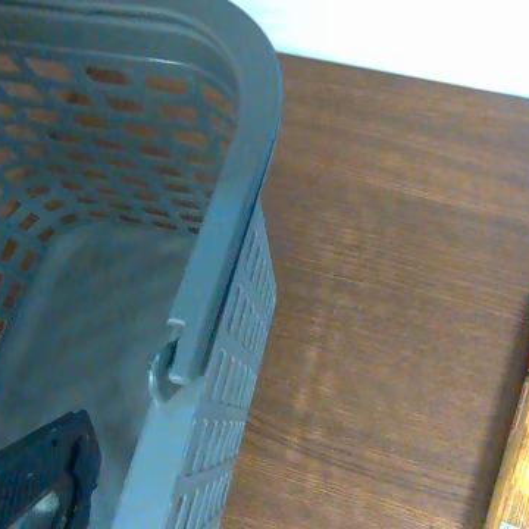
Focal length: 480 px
Distance from the fingertips to the grey basket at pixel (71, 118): 31.3 centimetres.
